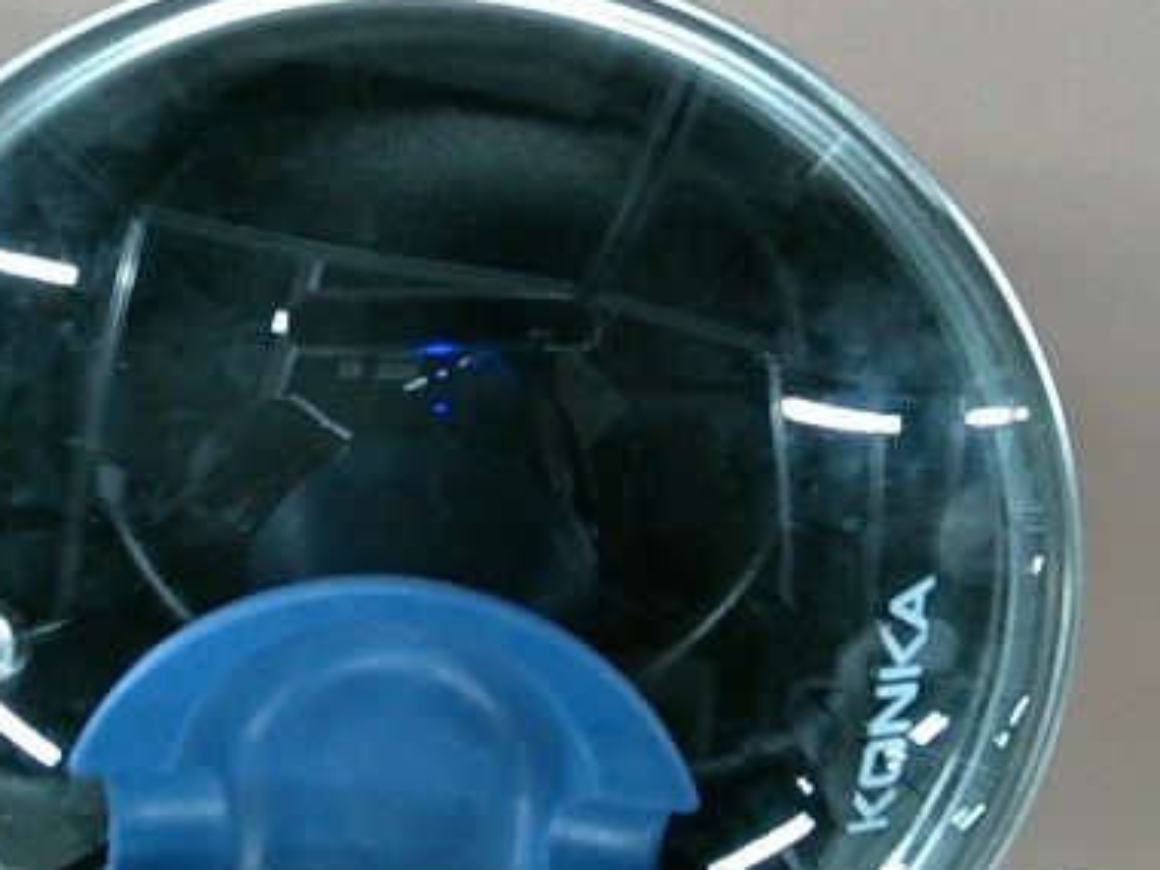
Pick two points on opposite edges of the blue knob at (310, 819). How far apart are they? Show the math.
True span ≈ 5.6 cm
Opposite edges: (111, 819), (670, 819)
Span in pixels = 670 − 111 = 559 px
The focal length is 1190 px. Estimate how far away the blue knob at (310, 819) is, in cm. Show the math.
Distance from the camera = focal length × true span ÷ span in pixels = 1190 × 5.6 ÷ 559 = 11.9 cm
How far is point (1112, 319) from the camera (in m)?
0.253
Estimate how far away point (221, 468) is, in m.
0.160
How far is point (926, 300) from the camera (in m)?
0.165
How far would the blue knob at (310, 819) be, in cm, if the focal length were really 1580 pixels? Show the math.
Distance from the camera = focal length × true span ÷ span in pixels = 1580 × 5.6 ÷ 559 = 15.8 cm
